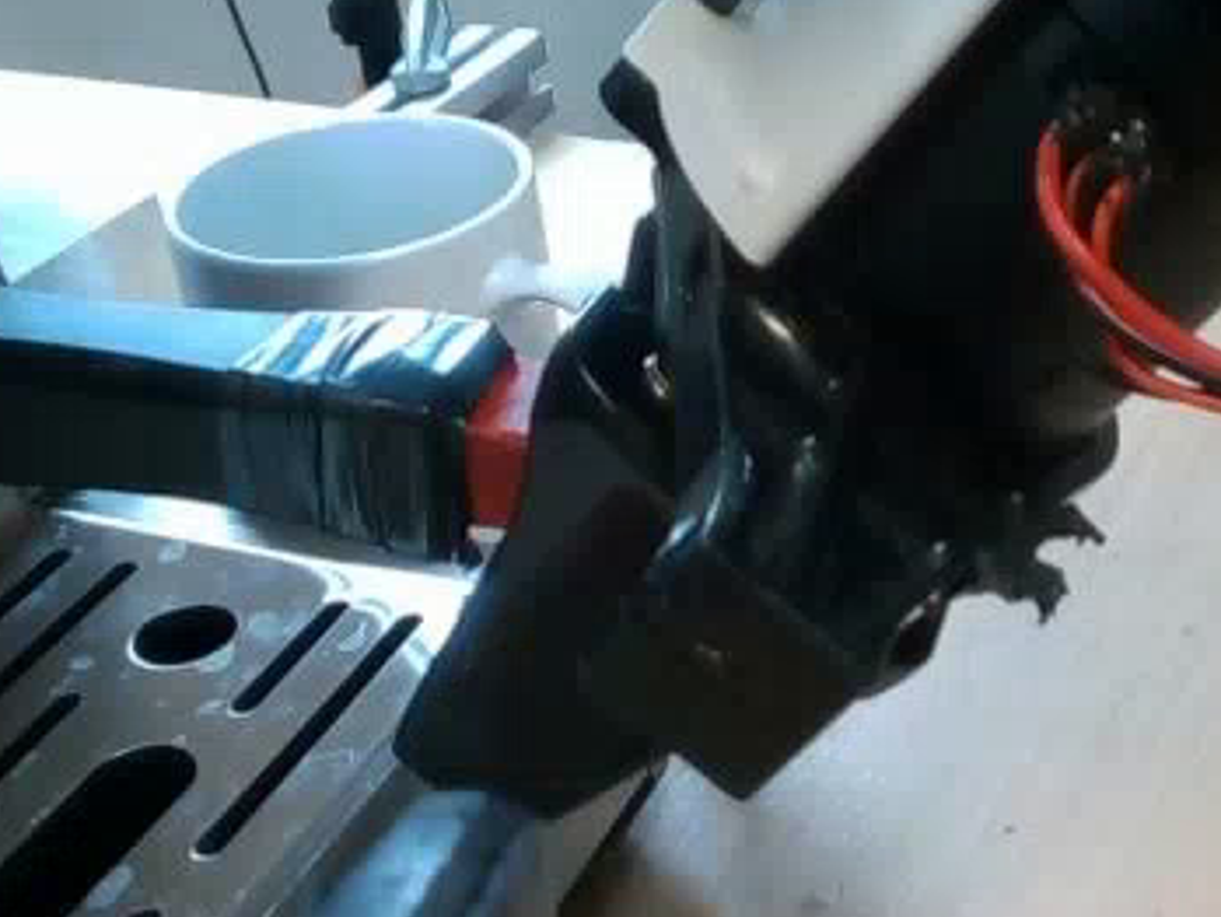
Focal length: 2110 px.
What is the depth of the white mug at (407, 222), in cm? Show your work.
True span ≈ 8.5 cm
Edge pixels: (177, 192), (545, 240)
Span in the image = √((545 − 177)² + (240 − 192)²) = 371 px
Depth = focal length × true span / span in the image = 2110 × 8.5 / 371 = 48.3 cm
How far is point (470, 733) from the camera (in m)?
0.261
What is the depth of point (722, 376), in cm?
22.9
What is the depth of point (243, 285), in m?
0.442
